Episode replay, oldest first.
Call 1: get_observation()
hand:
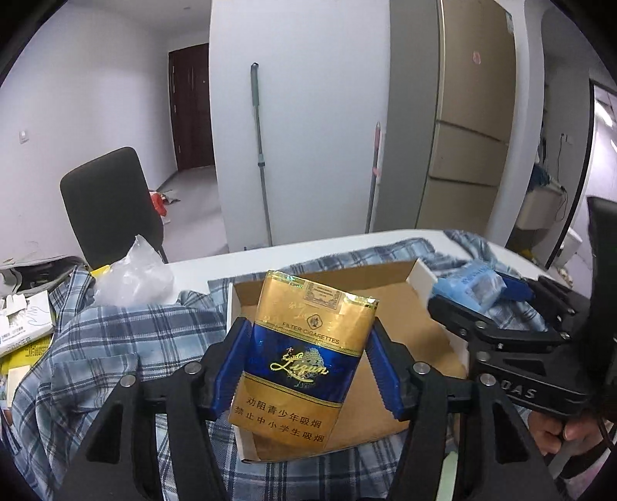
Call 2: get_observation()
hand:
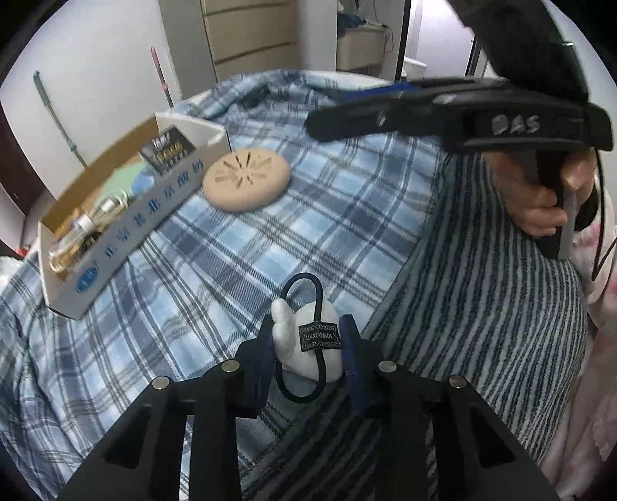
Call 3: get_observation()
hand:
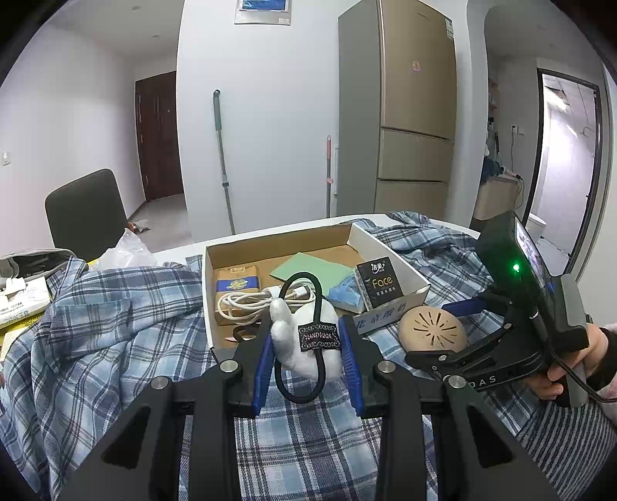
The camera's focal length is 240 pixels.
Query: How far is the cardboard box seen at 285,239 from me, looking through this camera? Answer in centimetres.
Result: The cardboard box seen at 285,239 sits 35.6 centimeters from the camera.
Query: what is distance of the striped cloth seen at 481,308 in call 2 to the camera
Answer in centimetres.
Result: The z-distance from the camera to the striped cloth seen at 481,308 in call 2 is 12.2 centimeters.
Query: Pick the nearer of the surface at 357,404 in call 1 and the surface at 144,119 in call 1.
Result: Looking at the surface at 357,404 in call 1 and the surface at 144,119 in call 1, what sits nearer the lens is the surface at 357,404 in call 1.
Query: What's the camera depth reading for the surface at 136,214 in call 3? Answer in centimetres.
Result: Seen from the camera, the surface at 136,214 in call 3 lies at a depth of 279.6 centimeters.
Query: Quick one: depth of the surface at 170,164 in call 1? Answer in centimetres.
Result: Measured from the camera, the surface at 170,164 in call 1 is 301.9 centimeters away.
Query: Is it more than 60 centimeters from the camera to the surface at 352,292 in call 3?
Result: Nope
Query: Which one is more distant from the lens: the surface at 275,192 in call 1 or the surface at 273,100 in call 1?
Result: Of the surface at 275,192 in call 1 and the surface at 273,100 in call 1, the one with the larger depth is the surface at 275,192 in call 1.
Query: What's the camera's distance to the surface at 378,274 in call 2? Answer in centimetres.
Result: Along the camera's viewing axis, the surface at 378,274 in call 2 is 16.0 centimeters out.
